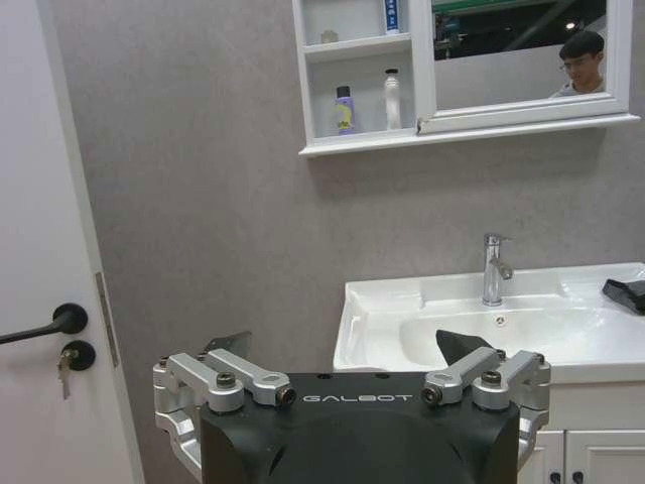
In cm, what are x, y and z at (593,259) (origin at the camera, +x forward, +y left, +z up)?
(12.8, -8.7, -0.4)

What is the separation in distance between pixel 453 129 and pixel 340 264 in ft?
0.18

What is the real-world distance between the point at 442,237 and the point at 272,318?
0.06 meters

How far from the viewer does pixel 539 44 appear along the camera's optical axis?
12.0cm

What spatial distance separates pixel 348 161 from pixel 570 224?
0.07 m

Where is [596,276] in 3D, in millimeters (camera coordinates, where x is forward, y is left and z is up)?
(127, -87, -9)

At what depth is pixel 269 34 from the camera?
0.409 ft

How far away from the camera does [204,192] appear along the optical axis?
0.13 meters

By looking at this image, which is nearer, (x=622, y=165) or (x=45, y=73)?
(x=45, y=73)

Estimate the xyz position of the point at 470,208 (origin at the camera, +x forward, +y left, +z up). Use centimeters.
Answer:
(12.9, -4.7, 1.3)

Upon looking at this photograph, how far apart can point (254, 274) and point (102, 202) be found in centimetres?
5.9

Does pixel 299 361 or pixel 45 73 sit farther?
pixel 299 361

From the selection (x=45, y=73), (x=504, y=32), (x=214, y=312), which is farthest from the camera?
(x=214, y=312)

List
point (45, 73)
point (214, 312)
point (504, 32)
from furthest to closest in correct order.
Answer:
point (214, 312)
point (504, 32)
point (45, 73)

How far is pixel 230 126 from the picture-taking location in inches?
5.13

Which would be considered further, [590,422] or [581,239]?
[581,239]

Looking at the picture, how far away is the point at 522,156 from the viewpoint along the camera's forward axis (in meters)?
0.12

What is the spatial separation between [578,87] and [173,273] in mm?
142

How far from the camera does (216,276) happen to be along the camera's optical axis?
5.45 inches

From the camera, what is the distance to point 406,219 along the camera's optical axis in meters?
0.13

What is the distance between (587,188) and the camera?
4.90 inches

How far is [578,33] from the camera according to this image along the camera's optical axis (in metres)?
0.12

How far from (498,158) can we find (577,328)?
57 mm
